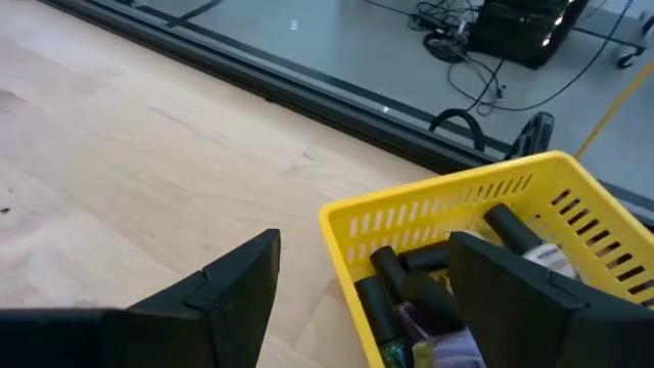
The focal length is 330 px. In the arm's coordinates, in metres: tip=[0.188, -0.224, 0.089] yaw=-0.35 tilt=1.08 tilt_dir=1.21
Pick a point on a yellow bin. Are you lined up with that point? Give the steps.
Yellow bin: pixel (440, 209)
Spot straight below the gripper: (351, 287)
Error right in the image ~ 0.054 m
Error up in the image ~ 0.055 m
Image right, in the arm's axes = (cos(yaw), sin(yaw)) = (cos(-0.35), sin(-0.35)) = (0.939, -0.343)
Image up, in the arm's axes = (-sin(yaw), cos(yaw)) = (0.343, 0.939)
Move = error right * image right + error up * image up = 0.054 * (0.939, -0.343) + 0.055 * (0.343, 0.939) = (0.070, 0.033) m
Target = tip + move = (0.188, -0.224) + (0.070, 0.033) = (0.258, -0.191) m
Length of the move = sqrt(0.070**2 + 0.033**2) = 0.077 m
Lined up (within 0.02 m)? 0.077 >= 0.02, so no
